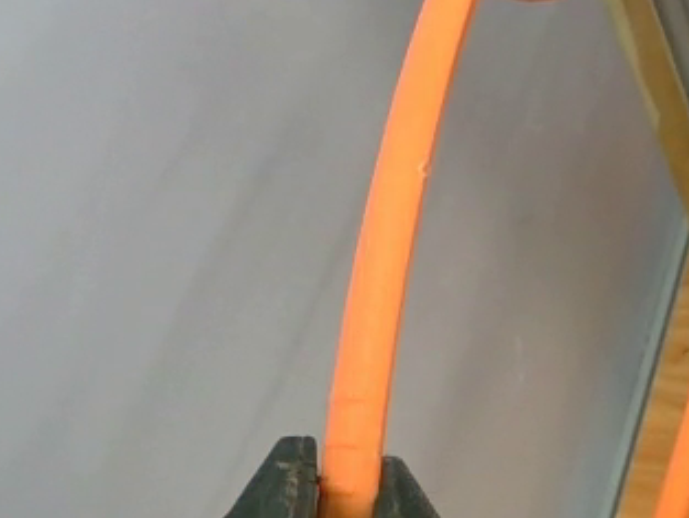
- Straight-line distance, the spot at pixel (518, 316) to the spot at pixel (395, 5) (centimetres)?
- Best guess: 22.3cm.
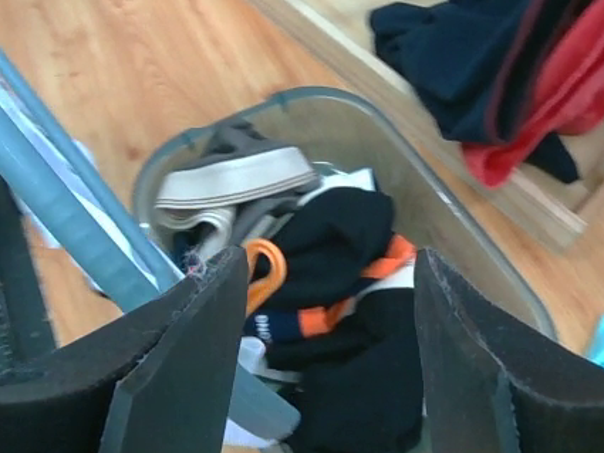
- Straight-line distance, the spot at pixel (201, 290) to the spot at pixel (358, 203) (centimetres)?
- Best guess: 37.4cm.
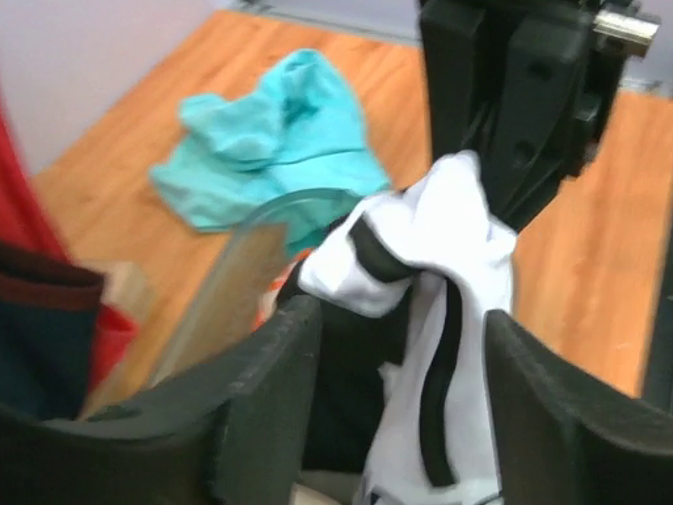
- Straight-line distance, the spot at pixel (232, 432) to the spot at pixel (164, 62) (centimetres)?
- Best guess: 84.6cm.
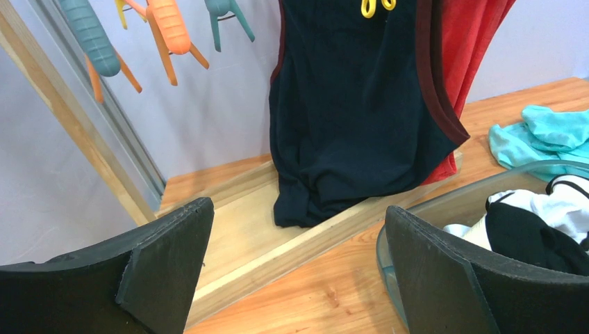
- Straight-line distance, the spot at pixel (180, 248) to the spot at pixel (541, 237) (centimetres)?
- Best guess: 38.1cm.
